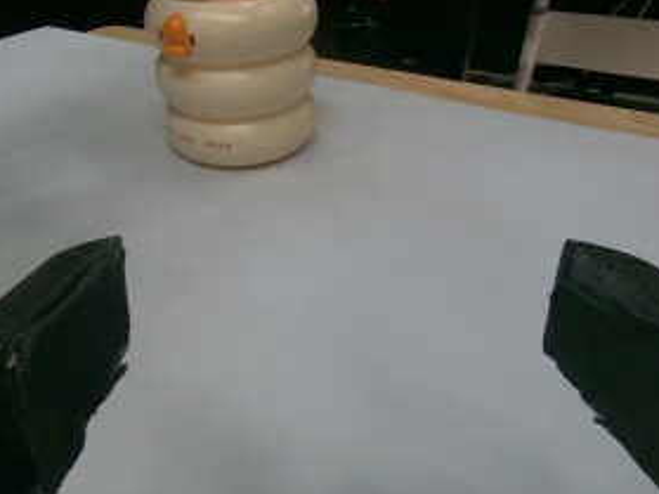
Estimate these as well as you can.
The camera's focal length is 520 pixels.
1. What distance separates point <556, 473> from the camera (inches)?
I'd say 6.8 in.
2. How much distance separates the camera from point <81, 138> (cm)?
Roughly 35.8 cm.
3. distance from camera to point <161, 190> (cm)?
About 30.4 cm.
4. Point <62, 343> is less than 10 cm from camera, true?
yes
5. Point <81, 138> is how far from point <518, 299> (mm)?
Straight line: 309 mm.
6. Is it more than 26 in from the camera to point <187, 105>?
no
